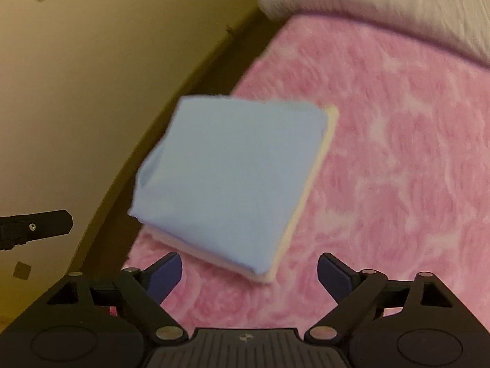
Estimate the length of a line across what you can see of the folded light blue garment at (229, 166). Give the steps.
Physical span ~ 26.7 cm
Opposite edges: (193, 255), (257, 100)
Span in pixels = sqrt((257 - 193)**2 + (255 - 100)**2) = 168 px
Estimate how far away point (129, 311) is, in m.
0.07
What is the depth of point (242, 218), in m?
0.32
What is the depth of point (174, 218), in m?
0.34
